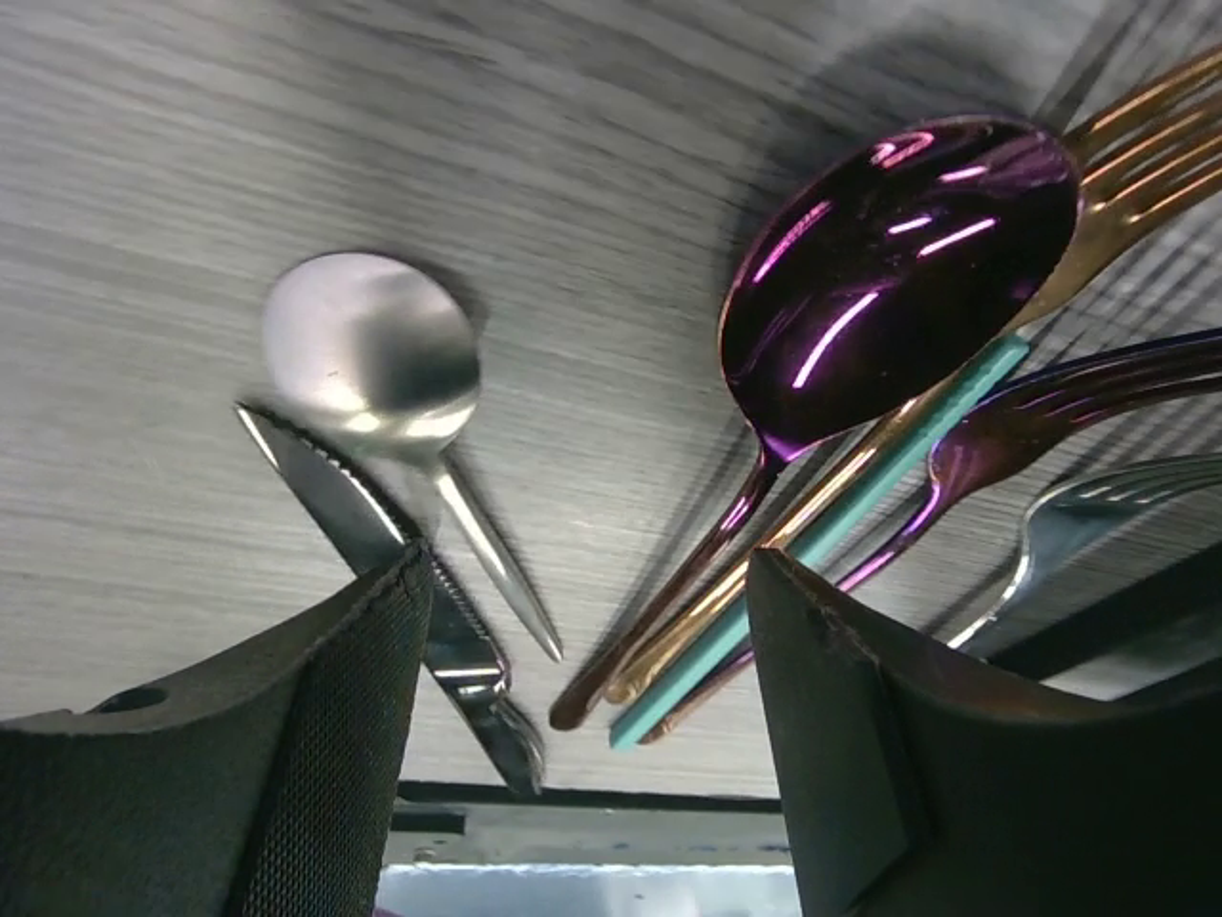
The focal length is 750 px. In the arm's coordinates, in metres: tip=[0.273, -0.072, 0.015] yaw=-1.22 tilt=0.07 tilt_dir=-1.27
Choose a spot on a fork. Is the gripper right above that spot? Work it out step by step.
Fork: pixel (1083, 507)
Going straight down, the gripper lands at: (594, 531)
Error right in the picture ~ 0.100 m
Error up in the picture ~ 0.004 m
Picture right, in the arm's axes = (cos(yaw), sin(yaw)) = (cos(-1.22), sin(-1.22)) = (0.344, -0.939)
Picture up, in the arm's axes = (-sin(yaw), cos(yaw)) = (0.939, 0.344)
Move = error right * picture right + error up * picture up = 0.100 * (0.344, -0.939) + 0.004 * (0.939, 0.344) = (0.038, -0.093) m
New position = tip + move = (0.273, -0.072) + (0.038, -0.093) = (0.311, -0.165) m
Distance to move = sqrt(0.038**2 + (-0.093)**2) = 0.100 m
Lined up (within 0.02 m)? 0.100 >= 0.02, so no
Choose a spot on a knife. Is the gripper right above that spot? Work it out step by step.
Knife: pixel (367, 526)
Going straight down, the gripper lands at: (594, 531)
Error right in the picture ~ -0.043 m
Error up in the picture ~ 0.009 m
Picture right, in the arm's axes = (cos(yaw), sin(yaw)) = (cos(-1.22), sin(-1.22)) = (0.344, -0.939)
Picture up, in the arm's axes = (-sin(yaw), cos(yaw)) = (0.939, 0.344)
Move = error right * picture right + error up * picture up = -0.043 * (0.344, -0.939) + 0.009 * (0.939, 0.344) = (-0.006, 0.043) m
New position = tip + move = (0.273, -0.072) + (-0.006, 0.043) = (0.267, -0.029) m
Distance to move = sqrt((-0.006)**2 + 0.043**2) = 0.043 m
Lined up (within 0.02 m)? 0.043 >= 0.02, so no
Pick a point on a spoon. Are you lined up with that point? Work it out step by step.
Spoon: pixel (371, 352)
Going straight down, the gripper lands at: (594, 531)
Error right in the picture ~ -0.032 m
Error up in the picture ~ 0.053 m
Picture right, in the arm's axes = (cos(yaw), sin(yaw)) = (cos(-1.22), sin(-1.22)) = (0.344, -0.939)
Picture up, in the arm's axes = (-sin(yaw), cos(yaw)) = (0.939, 0.344)
Move = error right * picture right + error up * picture up = -0.032 * (0.344, -0.939) + 0.053 * (0.939, 0.344) = (0.039, 0.048) m
New position = tip + move = (0.273, -0.072) + (0.039, 0.048) = (0.312, -0.024) m
Distance to move = sqrt(0.039**2 + 0.048**2) = 0.062 m
Lined up (within 0.02 m)? 0.062 >= 0.02, so no
